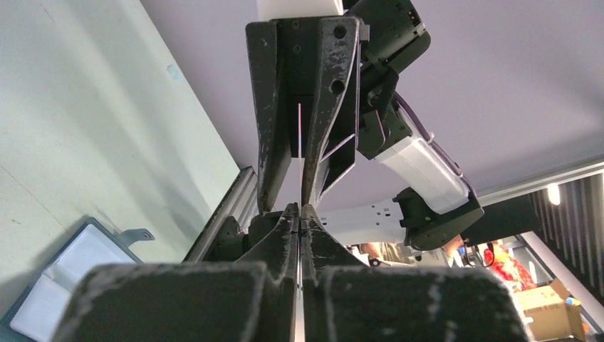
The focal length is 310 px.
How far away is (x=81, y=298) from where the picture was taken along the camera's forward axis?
3.2cm

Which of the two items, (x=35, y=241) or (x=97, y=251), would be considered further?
(x=97, y=251)

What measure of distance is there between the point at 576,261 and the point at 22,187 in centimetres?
501.5

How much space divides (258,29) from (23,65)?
0.345 m

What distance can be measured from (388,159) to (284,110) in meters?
0.202

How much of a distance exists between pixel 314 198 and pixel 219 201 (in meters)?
0.498

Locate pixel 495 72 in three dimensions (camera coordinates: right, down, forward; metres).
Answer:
(0.404, -0.209, 0.642)

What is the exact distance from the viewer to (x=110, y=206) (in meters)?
0.400

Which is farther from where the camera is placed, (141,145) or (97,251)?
(141,145)

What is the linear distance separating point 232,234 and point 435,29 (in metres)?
0.578

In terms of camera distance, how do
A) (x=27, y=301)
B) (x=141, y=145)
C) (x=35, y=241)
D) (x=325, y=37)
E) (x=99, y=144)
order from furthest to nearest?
(x=141, y=145) → (x=99, y=144) → (x=35, y=241) → (x=27, y=301) → (x=325, y=37)

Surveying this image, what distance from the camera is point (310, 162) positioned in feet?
0.573

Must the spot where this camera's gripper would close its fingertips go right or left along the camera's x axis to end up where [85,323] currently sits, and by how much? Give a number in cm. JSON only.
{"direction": "left", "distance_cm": 2.0}

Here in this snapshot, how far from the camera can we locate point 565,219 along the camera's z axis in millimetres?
3595

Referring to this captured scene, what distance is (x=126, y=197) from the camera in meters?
0.428

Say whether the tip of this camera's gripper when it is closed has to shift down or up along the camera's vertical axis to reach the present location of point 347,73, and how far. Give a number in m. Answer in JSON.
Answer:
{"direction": "up", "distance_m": 0.077}

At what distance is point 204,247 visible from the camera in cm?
53.6

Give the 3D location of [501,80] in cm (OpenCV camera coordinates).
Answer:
(42.3, -19.4, 65.1)

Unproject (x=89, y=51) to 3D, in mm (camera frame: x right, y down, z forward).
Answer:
(-321, -179, 454)

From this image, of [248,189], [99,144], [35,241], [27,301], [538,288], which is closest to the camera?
[27,301]

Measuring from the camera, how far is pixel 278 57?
0.635 feet

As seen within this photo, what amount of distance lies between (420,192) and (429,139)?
0.257 feet

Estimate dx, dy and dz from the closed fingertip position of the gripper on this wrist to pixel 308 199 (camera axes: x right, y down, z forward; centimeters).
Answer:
(0.4, -0.3, 2.0)

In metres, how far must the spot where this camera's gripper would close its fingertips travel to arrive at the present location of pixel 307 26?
0.118

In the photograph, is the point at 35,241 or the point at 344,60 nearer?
the point at 344,60

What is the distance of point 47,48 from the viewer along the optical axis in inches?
15.43

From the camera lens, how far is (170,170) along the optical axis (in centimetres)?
53.3
